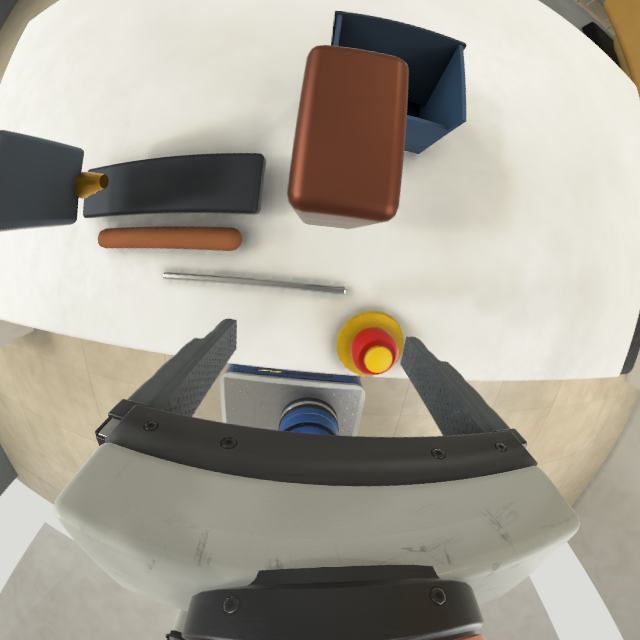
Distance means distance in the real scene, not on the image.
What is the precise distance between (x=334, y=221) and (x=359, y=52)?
95 millimetres

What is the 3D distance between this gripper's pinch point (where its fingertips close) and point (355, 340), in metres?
0.126

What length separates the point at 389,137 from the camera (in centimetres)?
9.8

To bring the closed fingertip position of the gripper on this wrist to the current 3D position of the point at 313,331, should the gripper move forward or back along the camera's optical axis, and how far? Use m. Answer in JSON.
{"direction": "forward", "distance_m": 0.148}

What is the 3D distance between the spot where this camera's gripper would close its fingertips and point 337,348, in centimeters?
14.4

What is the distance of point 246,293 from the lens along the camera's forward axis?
0.339m

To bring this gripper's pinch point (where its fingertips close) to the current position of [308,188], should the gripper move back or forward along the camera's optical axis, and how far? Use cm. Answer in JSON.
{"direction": "back", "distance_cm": 10.3}

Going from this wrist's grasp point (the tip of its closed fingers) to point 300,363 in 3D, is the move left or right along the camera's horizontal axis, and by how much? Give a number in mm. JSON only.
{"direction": "left", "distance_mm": 27}

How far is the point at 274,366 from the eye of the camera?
1.214 ft

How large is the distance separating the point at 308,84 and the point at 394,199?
6.6cm

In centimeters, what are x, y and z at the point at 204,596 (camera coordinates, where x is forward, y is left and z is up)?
(2.8, 2.0, -4.9)

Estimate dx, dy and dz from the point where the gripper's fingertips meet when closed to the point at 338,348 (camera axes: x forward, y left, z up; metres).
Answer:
(0.139, -0.022, -0.018)

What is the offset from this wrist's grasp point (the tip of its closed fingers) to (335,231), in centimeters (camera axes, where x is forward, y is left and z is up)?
(11.2, -1.8, 12.3)

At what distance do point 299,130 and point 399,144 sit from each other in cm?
4.3

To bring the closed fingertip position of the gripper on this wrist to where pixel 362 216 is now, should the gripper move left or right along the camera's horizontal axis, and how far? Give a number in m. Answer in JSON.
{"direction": "right", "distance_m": 0.017}

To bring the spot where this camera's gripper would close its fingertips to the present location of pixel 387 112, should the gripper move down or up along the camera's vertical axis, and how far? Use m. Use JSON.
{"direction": "up", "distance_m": 0.107}

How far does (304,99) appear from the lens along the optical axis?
3.72 inches

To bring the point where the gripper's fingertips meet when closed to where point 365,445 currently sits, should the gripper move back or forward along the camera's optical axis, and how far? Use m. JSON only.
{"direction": "back", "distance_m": 0.136}

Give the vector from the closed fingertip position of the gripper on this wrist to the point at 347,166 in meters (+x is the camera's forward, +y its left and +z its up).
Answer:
(-0.105, -0.010, 0.080)

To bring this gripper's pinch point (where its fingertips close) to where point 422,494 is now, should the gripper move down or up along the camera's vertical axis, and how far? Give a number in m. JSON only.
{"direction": "down", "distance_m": 0.024}
